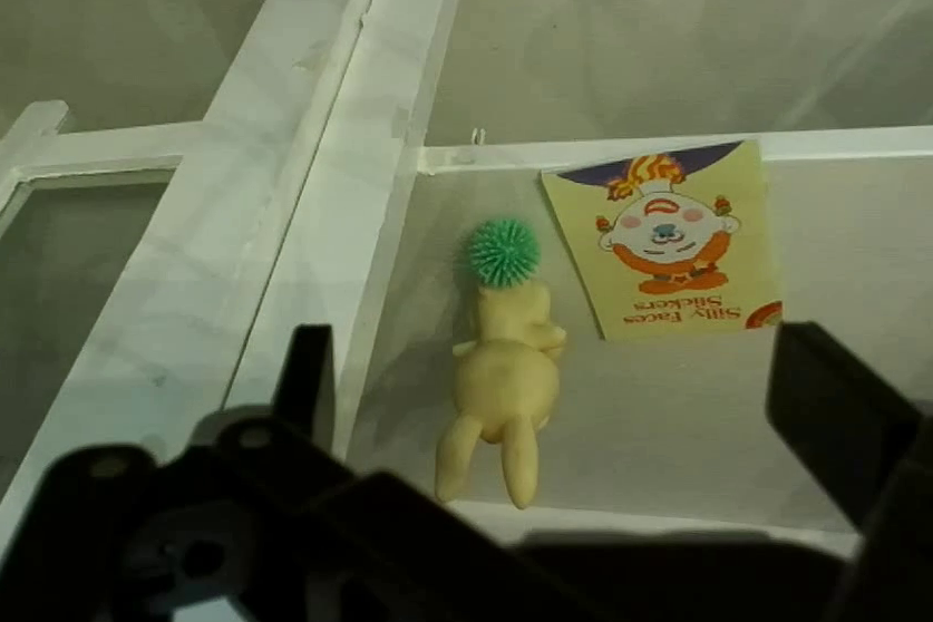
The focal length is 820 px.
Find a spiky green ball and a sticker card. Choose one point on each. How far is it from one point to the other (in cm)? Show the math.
Spiky green ball: pixel (505, 254), depth ≈ 43.9 cm
Sticker card: pixel (678, 242), depth ≈ 44.1 cm
Offset in the image plane ≈ 9.4 cm
Depth offset = 44.1 - 43.9 = 0.2 cm
Distance = √(offset in the image plane² + depth offset²) = √(9.4² + 0.2²) = 9.4 cm
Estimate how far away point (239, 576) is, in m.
0.115
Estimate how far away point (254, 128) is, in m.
0.392
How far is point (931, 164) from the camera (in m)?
0.377
